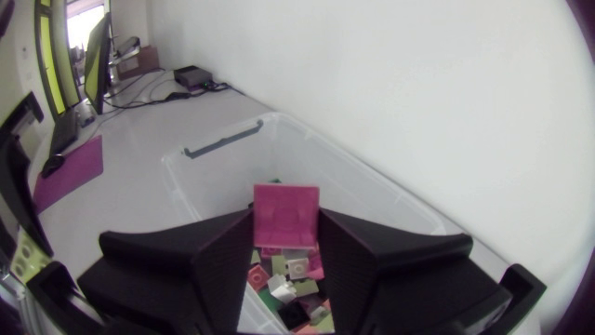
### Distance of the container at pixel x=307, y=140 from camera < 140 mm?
No

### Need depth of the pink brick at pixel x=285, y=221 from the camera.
107 mm

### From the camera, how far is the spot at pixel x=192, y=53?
1000 mm

